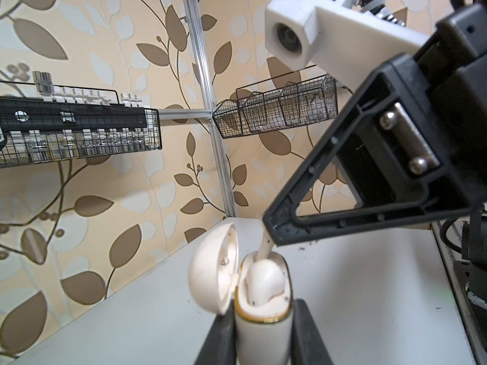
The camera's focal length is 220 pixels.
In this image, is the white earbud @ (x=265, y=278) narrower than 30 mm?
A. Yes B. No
A. Yes

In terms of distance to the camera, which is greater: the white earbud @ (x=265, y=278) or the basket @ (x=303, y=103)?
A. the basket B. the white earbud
A. the basket

